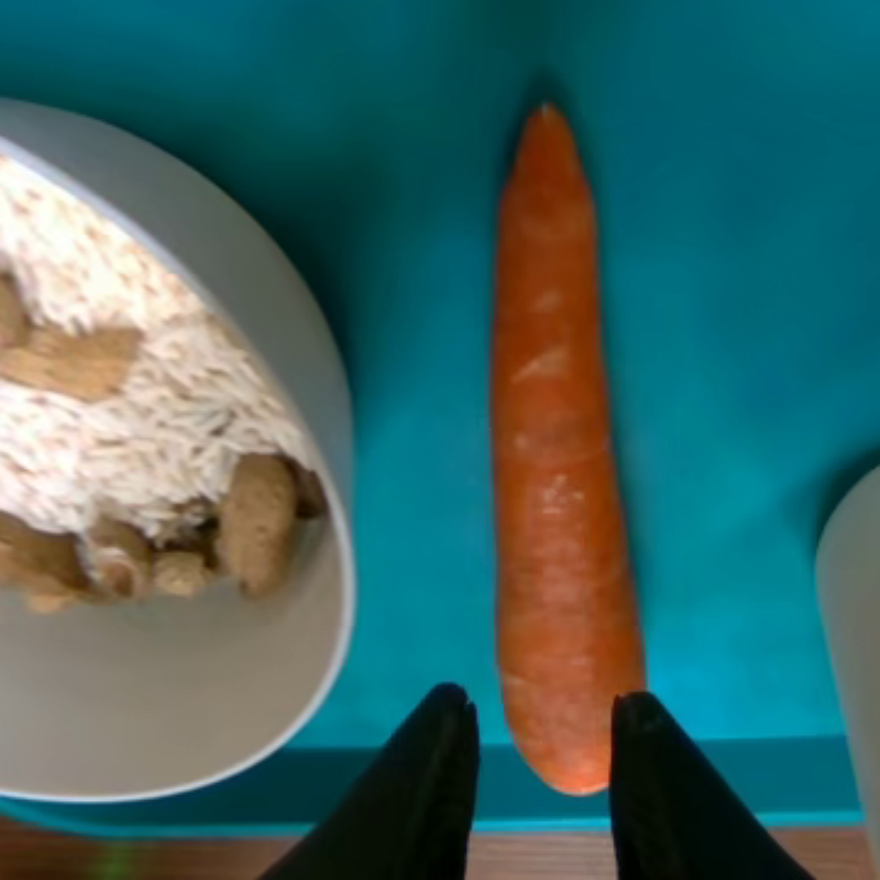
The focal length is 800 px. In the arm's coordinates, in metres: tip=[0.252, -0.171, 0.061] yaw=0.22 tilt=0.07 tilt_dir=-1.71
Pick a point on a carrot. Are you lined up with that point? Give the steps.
Carrot: pixel (573, 656)
Spot straight below the gripper: (546, 508)
Offset right in the image ~ 0.004 m
Offset up in the image ~ -0.031 m
Image right, in the arm's axes = (cos(yaw), sin(yaw)) = (cos(0.22), sin(0.22)) = (0.976, 0.218)
Image up, in the arm's axes = (-sin(yaw), cos(yaw)) = (-0.218, 0.976)
Move = offset right * image right + offset up * image up = 0.004 * (0.976, 0.218) + (-0.031) * (-0.218, 0.976) = (0.011, -0.029) m
New position = tip + move = (0.252, -0.171) + (0.011, -0.029) = (0.263, -0.200) m
Distance to move = sqrt(0.011**2 + (-0.029)**2) = 0.031 m
Lined up (within 0.02 m)? 0.031 >= 0.02, so no
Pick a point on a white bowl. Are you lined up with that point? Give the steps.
White bowl: pixel (99, 705)
Spot straight below the gripper: (546, 508)
Offset right in the image ~ -0.084 m
Offset up in the image ~ -0.040 m
Image right, in the arm's axes = (cos(yaw), sin(yaw)) = (cos(0.22), sin(0.22)) = (0.976, 0.218)
Image up, in the arm's axes = (-sin(yaw), cos(yaw)) = (-0.218, 0.976)
Move = offset right * image right + offset up * image up = -0.084 * (0.976, 0.218) + (-0.040) * (-0.218, 0.976) = (-0.073, -0.057) m
New position = tip + move = (0.252, -0.171) + (-0.073, -0.057) = (0.179, -0.228) m
Distance to move = sqrt((-0.073)**2 + (-0.057)**2) = 0.093 m
Lined up (within 0.02 m)? 0.093 >= 0.02, so no
